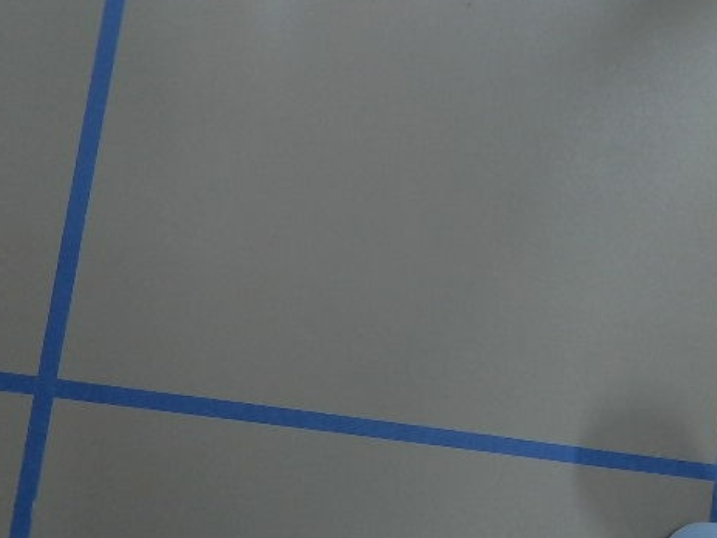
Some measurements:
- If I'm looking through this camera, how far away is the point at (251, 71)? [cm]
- 41.8 centimetres
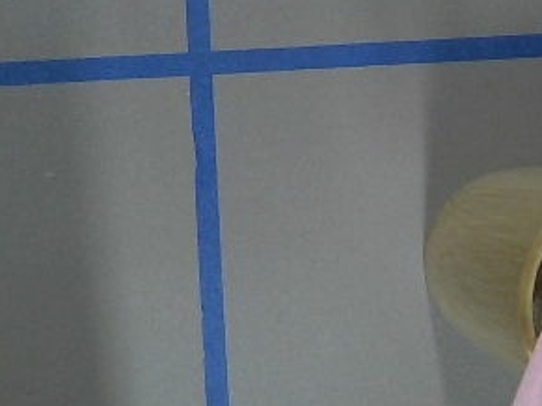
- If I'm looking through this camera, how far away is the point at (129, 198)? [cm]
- 37.2 centimetres
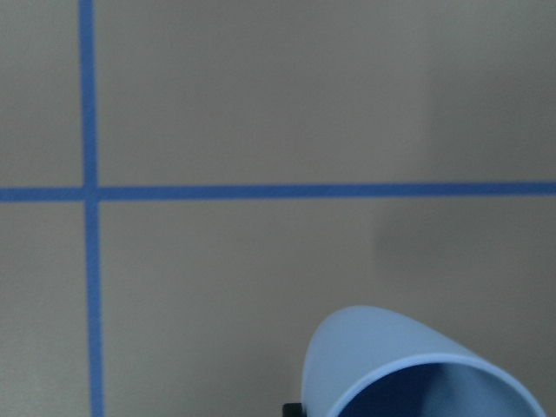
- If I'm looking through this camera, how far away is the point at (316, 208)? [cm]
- 29.4 centimetres
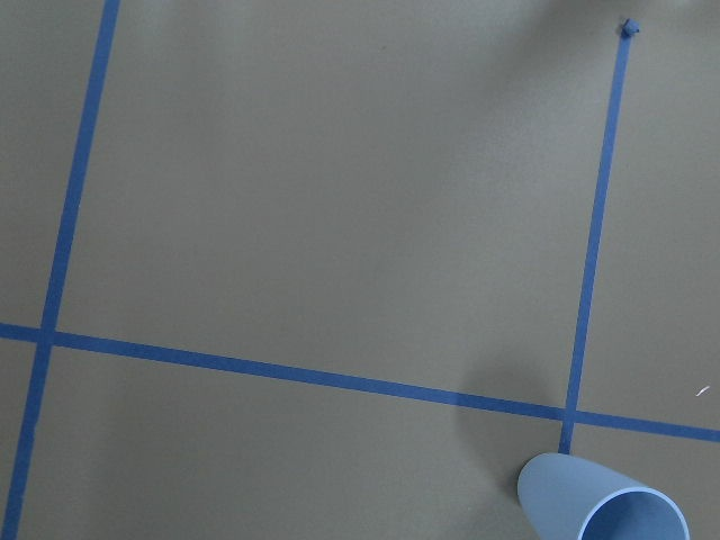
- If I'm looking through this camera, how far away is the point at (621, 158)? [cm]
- 43.6 centimetres
